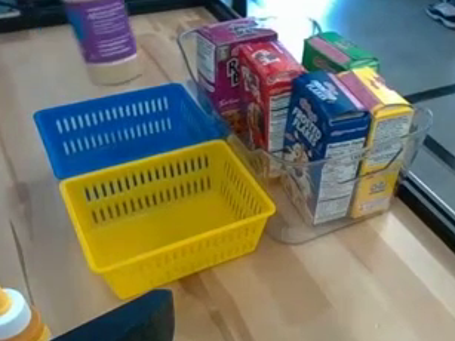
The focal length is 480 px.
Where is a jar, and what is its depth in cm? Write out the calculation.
Location: (101, 21)
Opposite edges: (75, 32), (128, 19)
Size in pixels = √((128 - 75)² + (32 - 19)²) = 55 px
Real size ≈ 4.3 cm
Distance from the camera = focal length · real size / size in pixels = 480 · 4.3 / 55 = 37.5 cm
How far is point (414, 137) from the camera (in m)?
0.430
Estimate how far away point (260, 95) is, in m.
0.446
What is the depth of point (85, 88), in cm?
61.0
